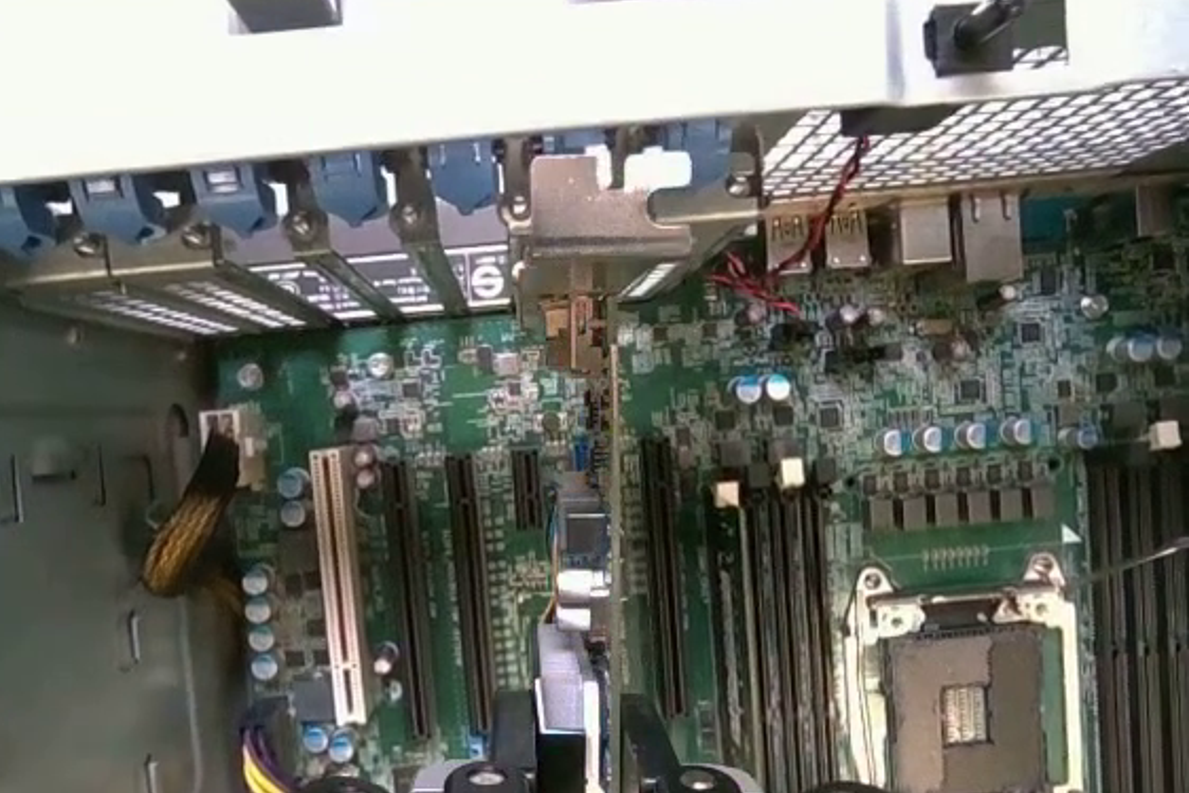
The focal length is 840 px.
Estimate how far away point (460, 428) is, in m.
0.266
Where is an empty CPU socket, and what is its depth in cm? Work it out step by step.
Position in the image: (978, 701)
Endpoints: (892, 720), (1040, 714)
Size in pixels = √((1040 − 892)² + (720 − 714)²) = 148 px
Actual size ≈ 4.8 cm
Distance from the camera = focal length × actual size / size in pixels = 840 × 4.8 / 148 = 27.2 cm
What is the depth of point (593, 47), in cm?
11.2
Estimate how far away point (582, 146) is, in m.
0.147
